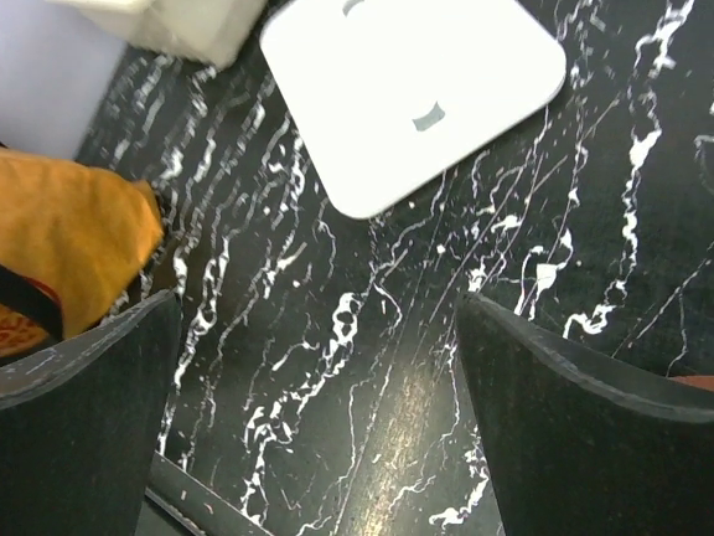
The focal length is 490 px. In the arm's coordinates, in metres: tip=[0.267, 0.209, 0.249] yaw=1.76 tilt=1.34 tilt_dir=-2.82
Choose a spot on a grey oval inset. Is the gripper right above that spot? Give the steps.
Grey oval inset: pixel (434, 117)
Spot straight below the gripper: (500, 394)
Error right in the picture ≈ -0.016 m
Error up in the picture ≈ 0.232 m
Picture right, in the arm's axes = (cos(yaw), sin(yaw)) = (cos(1.76), sin(1.76)) = (-0.188, 0.982)
Picture up, in the arm's axes = (-sin(yaw), cos(yaw)) = (-0.982, -0.188)
Move = error right × picture right + error up × picture up = -0.016 × (-0.188, 0.982) + 0.232 × (-0.982, -0.188) = (-0.225, -0.059) m
Goal = tip + move = (0.267, 0.209) + (-0.225, -0.059) = (0.042, 0.150) m
Length of the move = √((-0.225)² + (-0.059)²) = 0.233 m
Lined up (within 0.02 m)? 0.233 ≥ 0.02, so no
